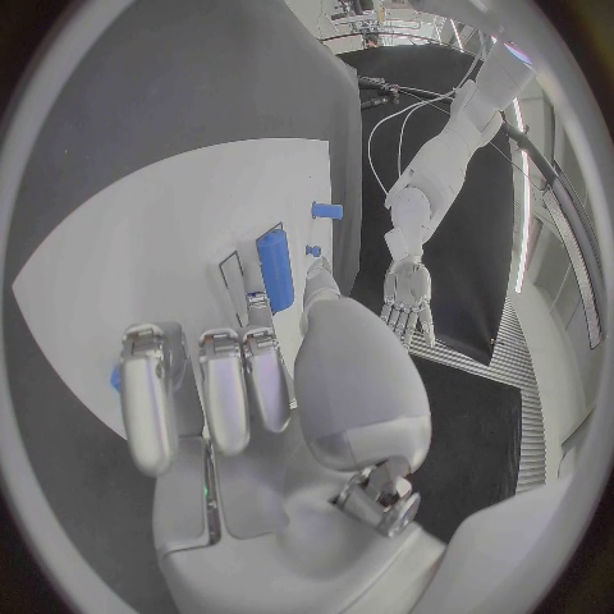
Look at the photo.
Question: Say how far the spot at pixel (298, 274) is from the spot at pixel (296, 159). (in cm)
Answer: Roughly 12.7 cm.

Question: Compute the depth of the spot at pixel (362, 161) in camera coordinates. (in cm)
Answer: The camera is 61.1 cm from the spot at pixel (362, 161).

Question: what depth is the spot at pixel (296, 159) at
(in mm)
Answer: Close to 194 mm.

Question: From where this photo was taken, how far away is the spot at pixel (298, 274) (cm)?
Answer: The spot at pixel (298, 274) sits about 24.3 cm away.

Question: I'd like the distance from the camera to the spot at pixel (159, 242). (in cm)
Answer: Maybe 8.2 cm.

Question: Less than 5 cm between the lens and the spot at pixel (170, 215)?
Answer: no

